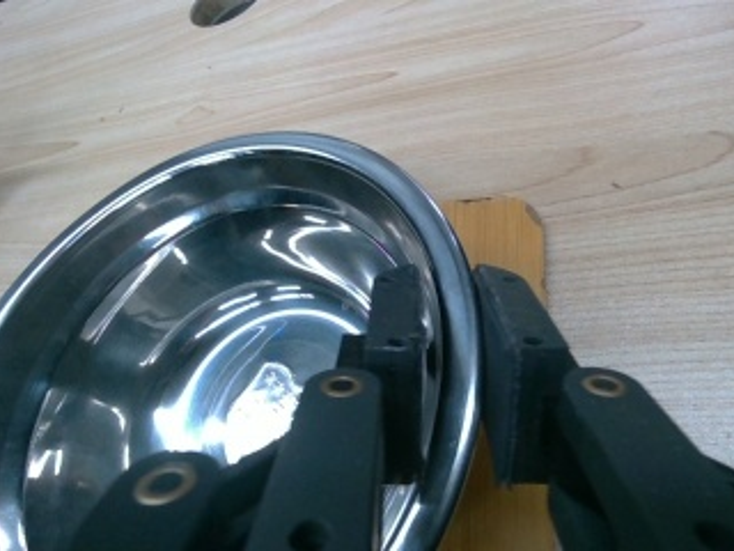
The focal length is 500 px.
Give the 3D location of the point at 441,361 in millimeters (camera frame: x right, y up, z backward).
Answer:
(12, -14, -81)

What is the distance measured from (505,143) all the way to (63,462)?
162 mm

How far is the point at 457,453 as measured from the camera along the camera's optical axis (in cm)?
7.4

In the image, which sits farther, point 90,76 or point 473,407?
point 90,76

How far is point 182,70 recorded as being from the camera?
0.903 feet

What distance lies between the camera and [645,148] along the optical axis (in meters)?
0.155

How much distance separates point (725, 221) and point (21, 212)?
0.300 metres

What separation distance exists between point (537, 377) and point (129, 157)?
239 millimetres

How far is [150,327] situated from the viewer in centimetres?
15.6

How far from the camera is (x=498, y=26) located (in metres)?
0.207

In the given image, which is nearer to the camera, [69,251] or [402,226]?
[402,226]

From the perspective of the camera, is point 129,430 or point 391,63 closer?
point 129,430

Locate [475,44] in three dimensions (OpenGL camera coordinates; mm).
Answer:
(46, 97, -206)

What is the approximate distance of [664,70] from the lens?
0.167m

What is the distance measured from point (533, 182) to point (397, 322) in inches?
4.20

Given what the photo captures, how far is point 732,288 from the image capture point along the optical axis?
0.411 feet

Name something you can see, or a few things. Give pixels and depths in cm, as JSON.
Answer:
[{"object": "shiny steel bowl", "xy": [202, 334], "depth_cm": 16.2}, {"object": "wooden coaster", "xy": [496, 237], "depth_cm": 15.3}]

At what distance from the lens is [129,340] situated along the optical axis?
152mm
